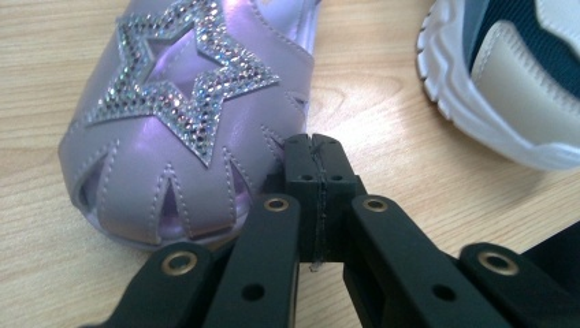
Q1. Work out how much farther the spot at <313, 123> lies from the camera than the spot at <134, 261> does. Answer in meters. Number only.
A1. 0.035

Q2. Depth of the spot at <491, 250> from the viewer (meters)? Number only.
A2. 0.061

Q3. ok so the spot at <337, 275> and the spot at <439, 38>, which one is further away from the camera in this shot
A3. spot at <439, 38>

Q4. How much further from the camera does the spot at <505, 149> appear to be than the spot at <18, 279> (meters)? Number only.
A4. 0.039

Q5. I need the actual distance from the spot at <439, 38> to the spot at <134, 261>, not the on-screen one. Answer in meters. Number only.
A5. 0.172

